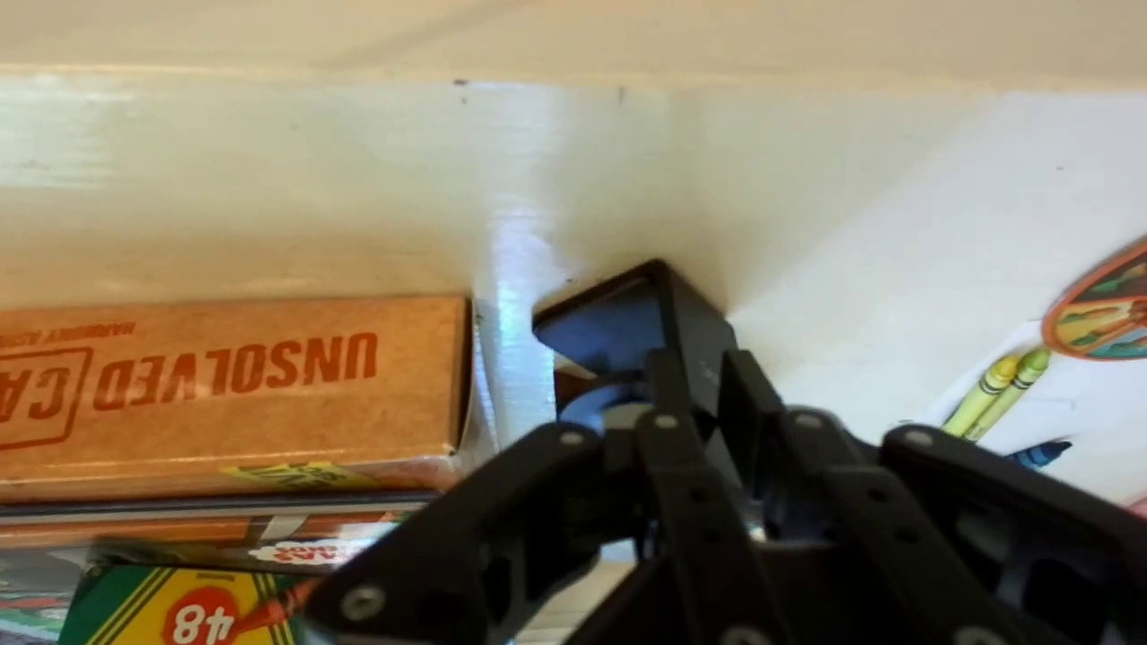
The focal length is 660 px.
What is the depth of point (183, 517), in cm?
18.7
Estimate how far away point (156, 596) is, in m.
0.211
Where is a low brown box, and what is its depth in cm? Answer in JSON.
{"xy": [359, 395], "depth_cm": 17.9}
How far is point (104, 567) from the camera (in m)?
0.209
